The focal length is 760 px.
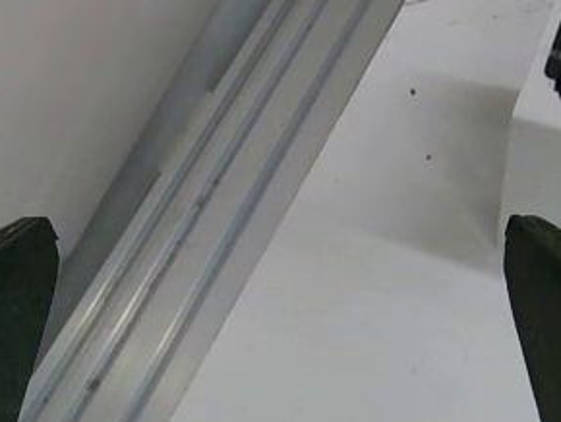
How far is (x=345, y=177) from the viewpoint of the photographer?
1.448 feet

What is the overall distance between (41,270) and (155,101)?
0.436m

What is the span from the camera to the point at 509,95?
1.461 ft

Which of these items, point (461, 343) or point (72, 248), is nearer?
point (461, 343)

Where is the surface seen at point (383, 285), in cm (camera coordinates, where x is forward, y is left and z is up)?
(40.6, -5.5, -3.9)

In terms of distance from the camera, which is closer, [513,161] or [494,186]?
[513,161]

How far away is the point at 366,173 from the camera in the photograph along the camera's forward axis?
439 millimetres

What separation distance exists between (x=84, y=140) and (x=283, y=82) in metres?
0.136

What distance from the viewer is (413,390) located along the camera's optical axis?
0.377 metres

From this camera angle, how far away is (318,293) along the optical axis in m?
0.411

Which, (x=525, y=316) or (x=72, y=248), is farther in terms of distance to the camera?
(x=72, y=248)

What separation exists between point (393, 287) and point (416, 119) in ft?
0.354

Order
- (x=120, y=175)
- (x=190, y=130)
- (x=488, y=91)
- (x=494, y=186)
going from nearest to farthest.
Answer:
(x=494, y=186)
(x=488, y=91)
(x=190, y=130)
(x=120, y=175)

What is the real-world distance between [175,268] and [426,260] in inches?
5.78

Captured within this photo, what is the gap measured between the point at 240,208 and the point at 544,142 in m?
0.209

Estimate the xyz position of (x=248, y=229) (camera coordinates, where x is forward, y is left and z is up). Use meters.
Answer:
(0.448, 0.018, -0.010)

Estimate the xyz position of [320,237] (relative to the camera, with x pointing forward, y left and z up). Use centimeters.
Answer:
(42.6, -2.2, -1.4)

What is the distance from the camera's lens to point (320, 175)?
445mm

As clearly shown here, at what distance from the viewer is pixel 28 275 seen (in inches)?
5.36

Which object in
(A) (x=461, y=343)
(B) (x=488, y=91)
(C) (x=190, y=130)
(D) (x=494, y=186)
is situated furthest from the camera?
(C) (x=190, y=130)

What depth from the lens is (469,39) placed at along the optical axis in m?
0.471

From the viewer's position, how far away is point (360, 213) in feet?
1.403

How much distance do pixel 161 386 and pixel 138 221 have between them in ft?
0.380
